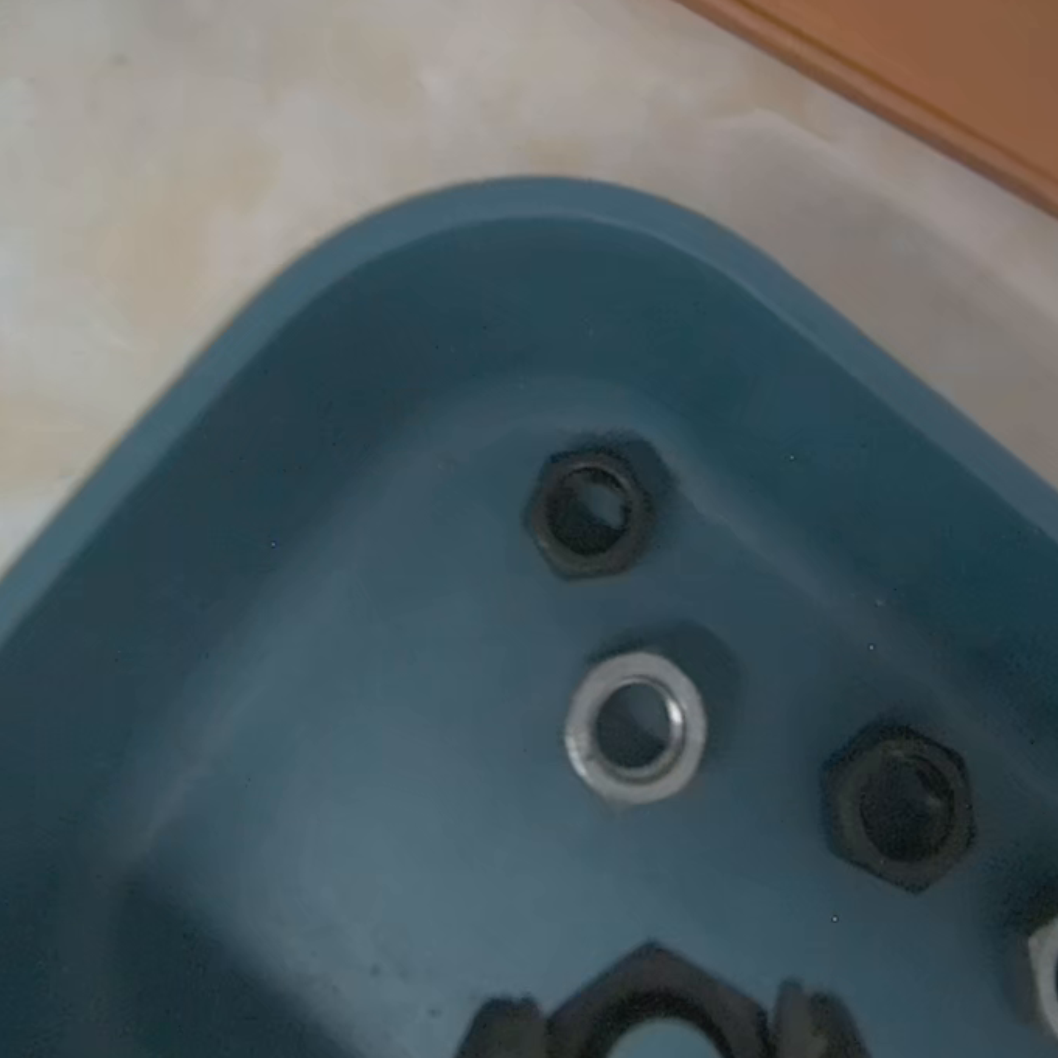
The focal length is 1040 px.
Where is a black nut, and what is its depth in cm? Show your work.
Location: (892, 780)
Edges: (825, 767), (972, 841)
Span in pixels = sqrt((972 - 825)**2 + (841 - 767)**2) = 165 px
True span ~ 2.7 cm
Depth = focal length * true span / span in pixels = 1040 * 2.7 / 165 = 17.0 cm
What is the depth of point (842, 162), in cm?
20.8
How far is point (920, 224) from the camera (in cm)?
20.8
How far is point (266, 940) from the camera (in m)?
0.176
